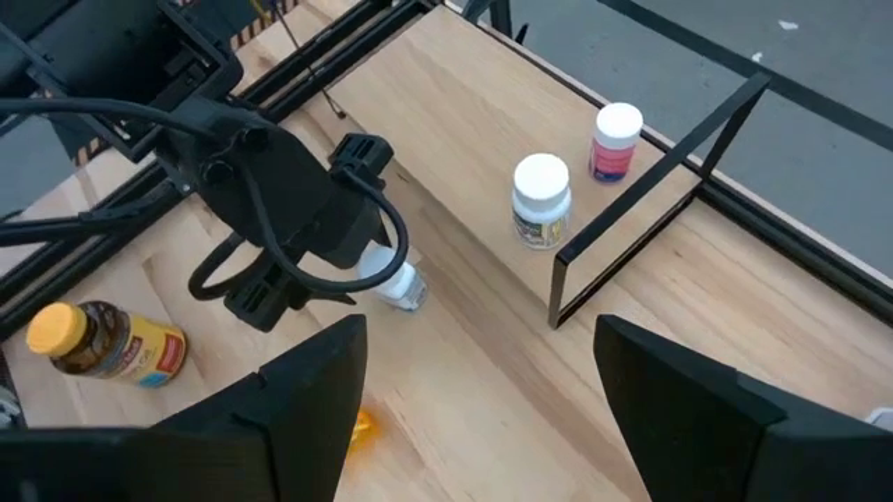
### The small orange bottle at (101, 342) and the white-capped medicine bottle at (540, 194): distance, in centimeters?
42.4 centimeters

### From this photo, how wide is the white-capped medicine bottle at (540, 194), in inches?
1.9 inches

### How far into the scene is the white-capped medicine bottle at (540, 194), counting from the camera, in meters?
0.359 meters

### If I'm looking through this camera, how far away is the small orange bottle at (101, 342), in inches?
16.6 inches

